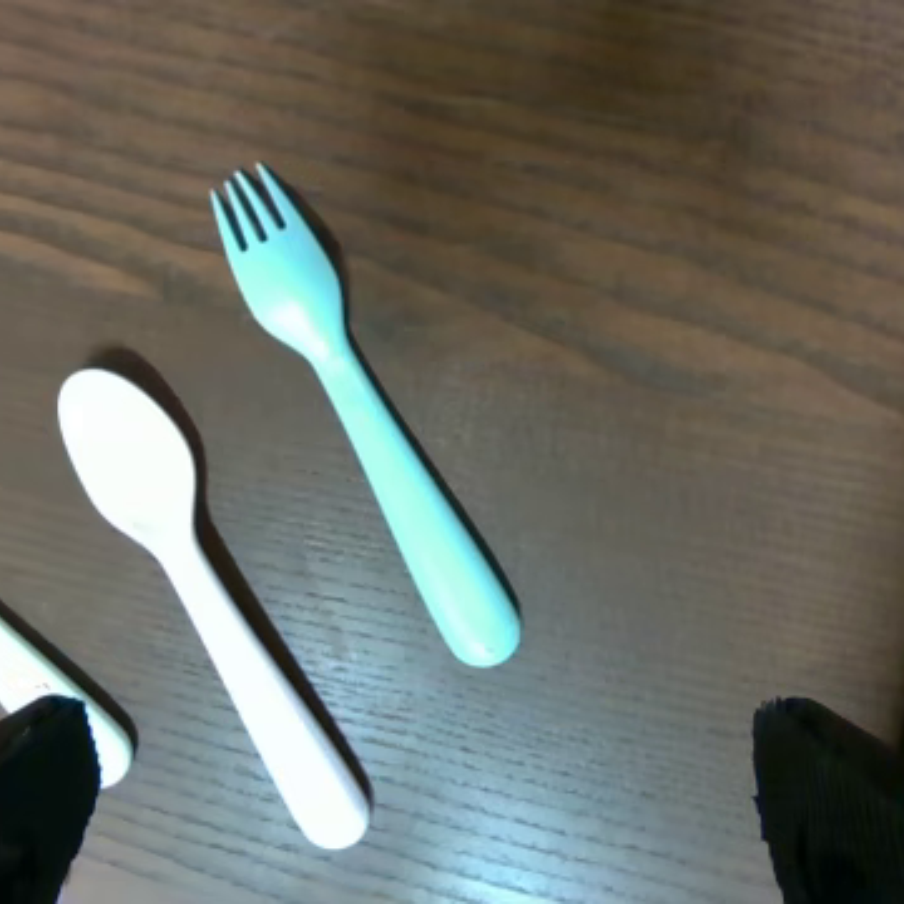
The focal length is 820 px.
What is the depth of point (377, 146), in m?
0.233
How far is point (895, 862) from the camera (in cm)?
6.7
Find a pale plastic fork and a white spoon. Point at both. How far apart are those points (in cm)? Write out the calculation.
Pale plastic fork: pixel (285, 272), depth ≈ 22.8 cm
White spoon: pixel (121, 435), depth ≈ 23.5 cm
Gap across the image ≈ 6.6 cm
Depth gap = 23.5 − 22.8 = 0.7 cm
Straight-line distance = √(gap across the image² + depth gap²) = √(6.6² + 0.7²) = 6.6 cm
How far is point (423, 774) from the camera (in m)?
0.248
